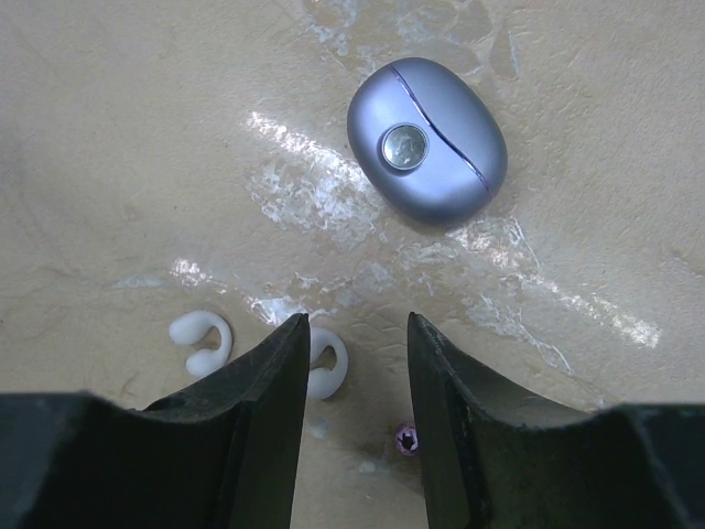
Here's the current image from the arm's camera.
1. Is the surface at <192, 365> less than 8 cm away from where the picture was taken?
Nope
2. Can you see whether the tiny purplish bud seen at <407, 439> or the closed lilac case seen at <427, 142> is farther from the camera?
tiny purplish bud
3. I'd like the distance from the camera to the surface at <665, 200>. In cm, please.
15.9
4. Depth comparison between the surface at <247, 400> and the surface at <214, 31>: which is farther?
surface at <214, 31>
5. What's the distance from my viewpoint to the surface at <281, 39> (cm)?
18.6
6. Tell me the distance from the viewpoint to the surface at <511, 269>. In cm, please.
16.7
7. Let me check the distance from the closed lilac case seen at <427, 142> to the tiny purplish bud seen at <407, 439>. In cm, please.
11.1
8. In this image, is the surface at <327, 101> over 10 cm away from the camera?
Yep
